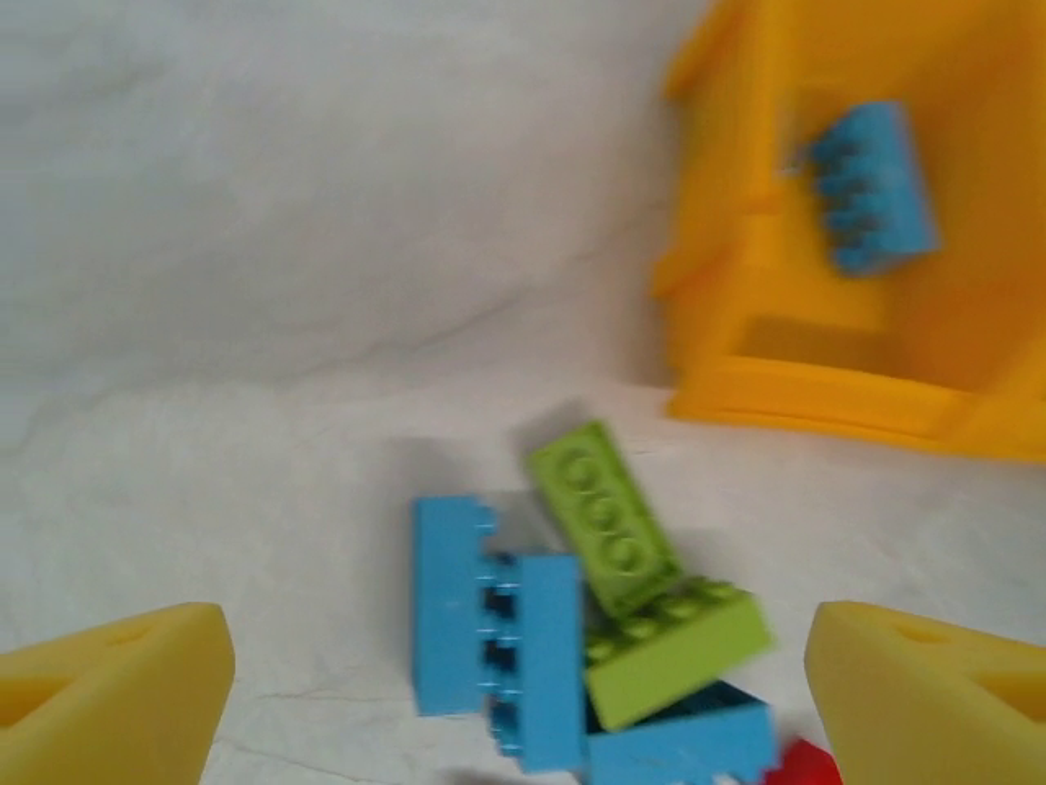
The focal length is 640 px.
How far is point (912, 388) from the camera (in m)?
0.219
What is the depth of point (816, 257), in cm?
27.0
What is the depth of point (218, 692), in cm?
9.0
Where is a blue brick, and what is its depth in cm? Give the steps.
Location: (531, 630)
Edge pixels: (487, 665), (582, 663)
Span in pixels = √((582 - 487)² + (665 - 663)²) = 95 px
True span ≈ 2.9 cm
Distance = focal length × true span / span in pixels = 640 × 2.9 / 95 = 19.5 cm
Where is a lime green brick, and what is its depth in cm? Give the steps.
Location: (670, 650)
Edge pixels: (588, 693), (755, 600)
Span in pixels = √((755 - 588)² + (693 - 600)²) = 191 px
True span ≈ 6.3 cm
Distance = focal length × true span / span in pixels = 640 × 6.3 / 191 = 21.1 cm
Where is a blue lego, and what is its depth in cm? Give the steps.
Location: (880, 224)
Edge pixels: (850, 112), (891, 267)
Span in pixels = √((891 - 850)² + (267 - 112)²) = 160 px
True span ≈ 6.4 cm
Distance = focal length × true span / span in pixels = 640 × 6.4 / 160 = 25.6 cm
